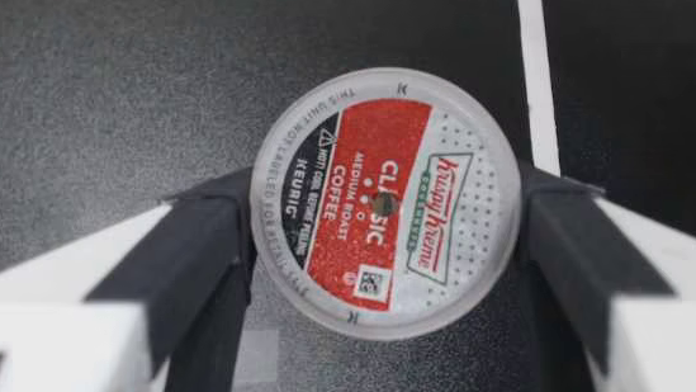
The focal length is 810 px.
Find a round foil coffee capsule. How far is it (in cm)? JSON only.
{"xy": [387, 182], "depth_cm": 11.2}
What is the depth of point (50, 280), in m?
0.075
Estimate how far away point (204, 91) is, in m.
0.322
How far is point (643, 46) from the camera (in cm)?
29.8
